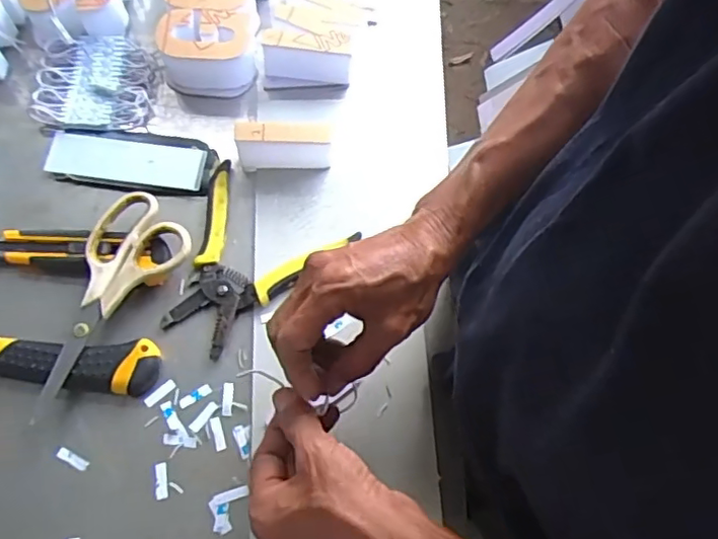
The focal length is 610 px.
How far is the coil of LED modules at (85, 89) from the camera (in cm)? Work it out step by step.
Edges: (35, 78), (156, 78)
Real size ≈ 11.2 cm
Size in pixels = 156 − 35 = 121 px
Depth = focal length × real size ÷ size in pixels = 610 × 11.2 ÷ 121 = 56.5 cm
